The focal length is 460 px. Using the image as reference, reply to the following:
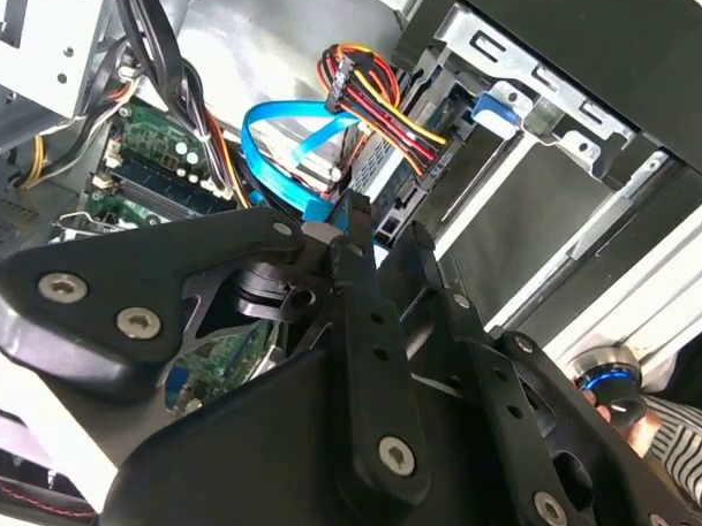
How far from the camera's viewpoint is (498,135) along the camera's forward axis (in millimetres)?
170

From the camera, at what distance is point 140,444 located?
0.205ft

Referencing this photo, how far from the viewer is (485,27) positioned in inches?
5.61

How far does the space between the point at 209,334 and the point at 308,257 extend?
2.9 centimetres

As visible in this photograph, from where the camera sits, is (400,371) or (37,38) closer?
(400,371)

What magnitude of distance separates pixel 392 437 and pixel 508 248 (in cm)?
21.9

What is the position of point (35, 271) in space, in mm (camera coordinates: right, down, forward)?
(-47, 1, 67)

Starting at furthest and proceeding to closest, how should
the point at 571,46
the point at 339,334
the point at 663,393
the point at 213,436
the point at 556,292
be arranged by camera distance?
the point at 663,393 → the point at 556,292 → the point at 571,46 → the point at 339,334 → the point at 213,436

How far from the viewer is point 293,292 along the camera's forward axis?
10.7cm

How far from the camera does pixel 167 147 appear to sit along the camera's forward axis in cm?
31.9

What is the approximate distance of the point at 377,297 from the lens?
97 millimetres

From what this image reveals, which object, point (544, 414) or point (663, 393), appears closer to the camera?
point (544, 414)

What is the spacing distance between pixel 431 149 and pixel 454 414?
0.116 meters

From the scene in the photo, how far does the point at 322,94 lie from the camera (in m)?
0.318

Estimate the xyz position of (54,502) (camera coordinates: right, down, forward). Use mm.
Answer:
(-199, 161, 305)

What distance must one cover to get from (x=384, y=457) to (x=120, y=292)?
0.047 m

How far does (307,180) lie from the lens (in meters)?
0.278

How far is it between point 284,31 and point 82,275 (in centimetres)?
27.3

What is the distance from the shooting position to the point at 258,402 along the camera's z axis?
0.228 feet

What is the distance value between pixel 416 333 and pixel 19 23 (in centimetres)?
16.3

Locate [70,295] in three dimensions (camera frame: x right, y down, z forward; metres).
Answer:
(-0.041, 0.005, 0.066)

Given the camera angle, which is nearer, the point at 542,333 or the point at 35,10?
the point at 35,10

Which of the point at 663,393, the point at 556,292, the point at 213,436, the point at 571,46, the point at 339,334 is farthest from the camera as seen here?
the point at 663,393
